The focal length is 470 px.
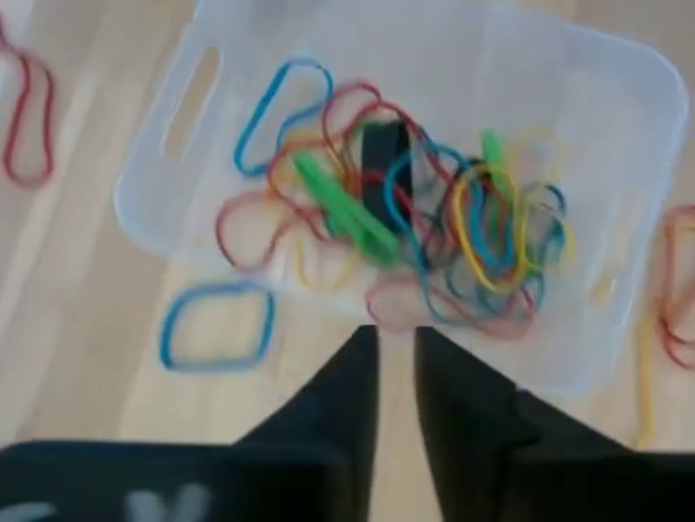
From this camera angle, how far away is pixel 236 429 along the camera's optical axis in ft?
0.794

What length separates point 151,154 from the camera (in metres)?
0.272

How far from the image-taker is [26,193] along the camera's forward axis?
0.272 m

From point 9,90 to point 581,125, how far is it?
341 mm

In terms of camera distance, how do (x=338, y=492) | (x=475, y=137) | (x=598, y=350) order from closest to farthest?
(x=338, y=492) < (x=598, y=350) < (x=475, y=137)

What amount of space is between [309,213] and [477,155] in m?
0.097

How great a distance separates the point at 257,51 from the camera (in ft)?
0.916

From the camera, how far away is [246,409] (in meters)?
0.243

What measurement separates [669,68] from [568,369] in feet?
0.577

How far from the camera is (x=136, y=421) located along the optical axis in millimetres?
246

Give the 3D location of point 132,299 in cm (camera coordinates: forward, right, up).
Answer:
(25.7, -12.0, -2.1)

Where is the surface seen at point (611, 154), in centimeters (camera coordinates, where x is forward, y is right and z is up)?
(25.6, 14.3, 5.8)

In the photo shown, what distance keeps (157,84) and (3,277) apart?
144mm

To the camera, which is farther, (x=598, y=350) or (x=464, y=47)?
(x=464, y=47)

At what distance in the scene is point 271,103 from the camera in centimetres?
27.1

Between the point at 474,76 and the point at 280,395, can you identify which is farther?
the point at 474,76

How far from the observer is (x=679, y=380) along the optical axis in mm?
233

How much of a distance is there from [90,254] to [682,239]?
321mm

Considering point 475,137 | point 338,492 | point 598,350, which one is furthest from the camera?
point 475,137

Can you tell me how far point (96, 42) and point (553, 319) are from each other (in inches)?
12.34

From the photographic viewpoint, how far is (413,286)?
0.247 metres

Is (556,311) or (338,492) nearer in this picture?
(338,492)

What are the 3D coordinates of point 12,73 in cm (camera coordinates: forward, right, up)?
(28.7, -21.0, 11.7)
